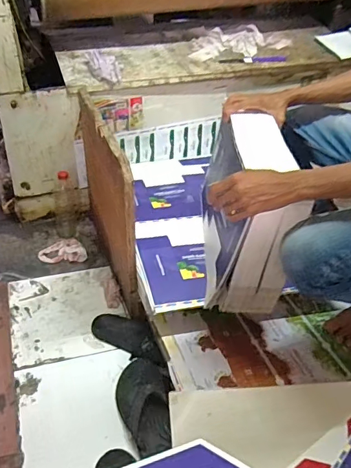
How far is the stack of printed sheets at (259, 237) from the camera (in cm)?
96.4
